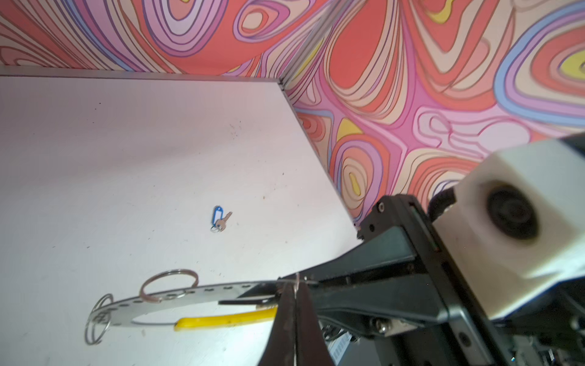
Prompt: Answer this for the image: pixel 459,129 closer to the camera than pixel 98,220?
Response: no

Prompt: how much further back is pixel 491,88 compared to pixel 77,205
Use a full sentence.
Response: The front-to-back separation from pixel 77,205 back to pixel 491,88 is 14.8 cm.

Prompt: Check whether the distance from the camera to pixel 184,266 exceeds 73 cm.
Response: no

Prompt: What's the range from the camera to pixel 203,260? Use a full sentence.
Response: Pixel 203,260 has a depth from the camera of 44.4 cm.

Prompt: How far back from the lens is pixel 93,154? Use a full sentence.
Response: The range from the camera to pixel 93,154 is 39.9 cm.

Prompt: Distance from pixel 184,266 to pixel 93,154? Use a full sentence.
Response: Taking depth into account, pixel 93,154 and pixel 184,266 are 27.1 cm apart.

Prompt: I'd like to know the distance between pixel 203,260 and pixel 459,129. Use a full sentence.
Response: From pixel 203,260 to pixel 459,129 it is 73.0 cm.

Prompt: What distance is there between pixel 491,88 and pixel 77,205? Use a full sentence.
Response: The 3D distance between pixel 491,88 and pixel 77,205 comes to 91.7 cm.

